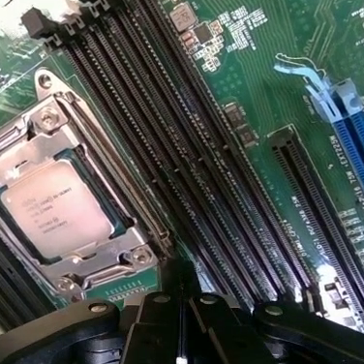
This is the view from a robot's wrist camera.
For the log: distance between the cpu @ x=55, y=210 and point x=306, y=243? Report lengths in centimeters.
10.3 cm
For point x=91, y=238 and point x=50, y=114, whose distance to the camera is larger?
Point x=91, y=238
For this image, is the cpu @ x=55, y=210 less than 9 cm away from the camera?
No
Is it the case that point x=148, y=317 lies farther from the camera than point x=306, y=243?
No
